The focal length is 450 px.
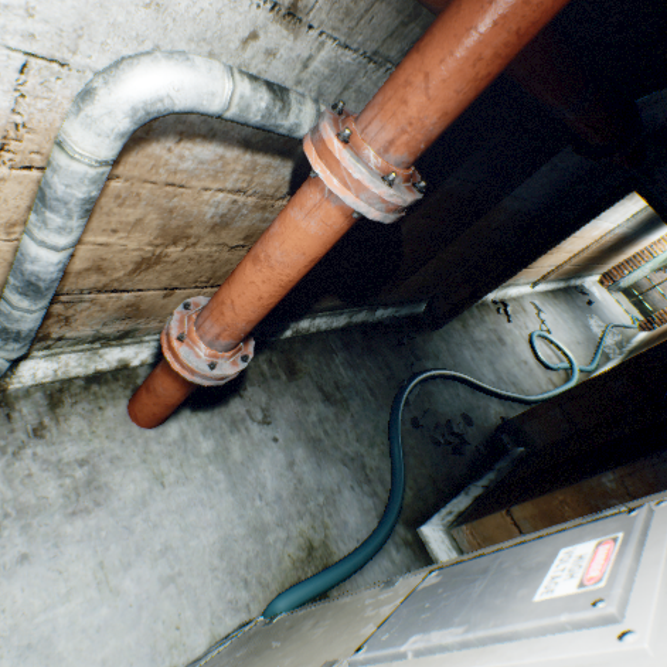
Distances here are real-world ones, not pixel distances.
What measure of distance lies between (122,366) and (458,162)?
2.11 m

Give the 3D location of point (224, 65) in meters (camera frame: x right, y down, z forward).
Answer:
(-0.28, -0.68, 1.07)

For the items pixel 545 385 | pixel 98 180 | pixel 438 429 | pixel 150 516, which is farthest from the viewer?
pixel 545 385

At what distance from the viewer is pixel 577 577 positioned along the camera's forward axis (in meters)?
0.81

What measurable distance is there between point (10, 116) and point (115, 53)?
0.30 metres

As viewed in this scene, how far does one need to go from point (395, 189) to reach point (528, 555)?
91cm

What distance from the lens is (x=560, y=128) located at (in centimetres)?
267

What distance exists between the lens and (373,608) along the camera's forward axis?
50.7 inches

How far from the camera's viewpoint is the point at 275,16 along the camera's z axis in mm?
1128

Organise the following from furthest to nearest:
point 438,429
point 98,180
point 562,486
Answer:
point 438,429
point 562,486
point 98,180

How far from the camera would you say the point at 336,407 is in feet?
10.9

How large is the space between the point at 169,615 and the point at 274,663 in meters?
0.95

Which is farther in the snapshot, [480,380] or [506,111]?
[480,380]

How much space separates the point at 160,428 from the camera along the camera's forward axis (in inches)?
94.2

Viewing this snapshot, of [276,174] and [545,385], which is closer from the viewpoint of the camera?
[276,174]

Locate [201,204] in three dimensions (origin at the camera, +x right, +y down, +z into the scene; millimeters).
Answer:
(-509, -499, 1668)

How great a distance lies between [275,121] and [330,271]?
166cm

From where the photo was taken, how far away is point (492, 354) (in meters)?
5.45

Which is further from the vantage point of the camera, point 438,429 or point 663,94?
point 438,429

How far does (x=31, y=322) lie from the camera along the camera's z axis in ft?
4.95

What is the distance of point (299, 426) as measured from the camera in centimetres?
300

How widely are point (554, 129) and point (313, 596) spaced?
2.89 meters

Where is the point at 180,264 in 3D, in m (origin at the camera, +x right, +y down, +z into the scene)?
(-0.68, -0.32, 1.96)
